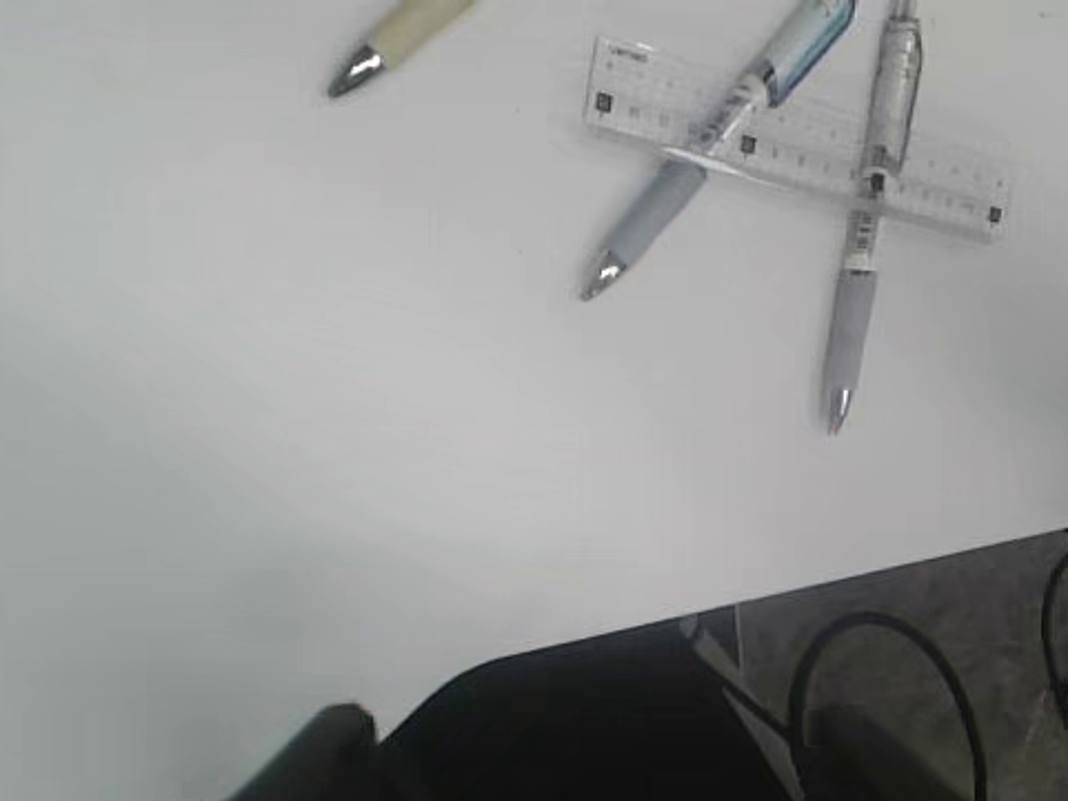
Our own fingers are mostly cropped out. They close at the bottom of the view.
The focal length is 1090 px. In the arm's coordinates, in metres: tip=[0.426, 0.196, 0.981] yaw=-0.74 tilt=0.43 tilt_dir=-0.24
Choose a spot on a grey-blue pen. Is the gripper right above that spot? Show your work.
Grey-blue pen: at (802, 34)
Spot straight below the gripper: (307, 489)
Gap right in the picture ≈ 0.159 m
Gap up in the picture ≈ 0.140 m
Picture right, in the arm's axes = (cos(yaw), sin(yaw)) = (cos(-0.74), sin(-0.74)) = (0.738, -0.674)
Picture up, in the arm's axes = (-sin(yaw), cos(yaw)) = (0.674, 0.738)
Move = gap right × picture right + gap up × picture up = 0.159 × (0.738, -0.674) + 0.140 × (0.674, 0.738) = (0.212, -0.004) m
Goal = tip + move = (0.426, 0.196) + (0.212, -0.004) = (0.638, 0.192) m
Length of the move = √(0.212² + (-0.004)²) = 0.212 m
Lined up (within 0.02 m)? 0.212 ≥ 0.02, so no
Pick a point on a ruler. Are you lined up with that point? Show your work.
Ruler: at (649, 98)
Spot straight below the gripper: (307, 489)
Gap right in the picture ≈ 0.107 m
Gap up in the picture ≈ 0.117 m
Picture right, in the arm's axes = (cos(yaw), sin(yaw)) = (cos(-0.74), sin(-0.74)) = (0.738, -0.674)
Picture up, in the arm's axes = (-sin(yaw), cos(yaw)) = (0.674, 0.738)
Move = gap right × picture right + gap up × picture up = 0.107 × (0.738, -0.674) + 0.117 × (0.674, 0.738) = (0.158, 0.014) m
Goal = tip + move = (0.426, 0.196) + (0.158, 0.014) = (0.584, 0.210) m
Length of the move = √(0.158² + 0.014²) = 0.159 m
Lined up (within 0.02 m)? 0.159 ≥ 0.02, so no
